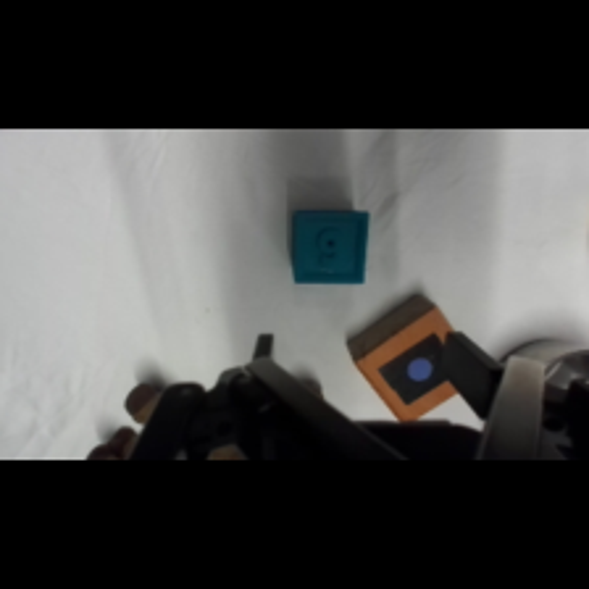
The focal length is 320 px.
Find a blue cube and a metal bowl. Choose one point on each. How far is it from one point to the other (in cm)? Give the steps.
Blue cube: at (327, 248), depth ≈ 24.7 cm
Metal bowl: at (569, 369), depth ≈ 32.2 cm
Difference across the image ≈ 27.6 cm
Depth difference = 32.2 - 24.7 = 7.5 cm
Total distance = sqrt(difference across the image^2 + depth difference^2) = sqrt(27.6^2 + 7.5^2) = 28.6 cm
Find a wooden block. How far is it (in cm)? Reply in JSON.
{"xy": [414, 366], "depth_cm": 28.6}
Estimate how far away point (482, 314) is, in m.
0.316
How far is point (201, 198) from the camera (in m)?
0.282
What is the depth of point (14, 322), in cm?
30.5
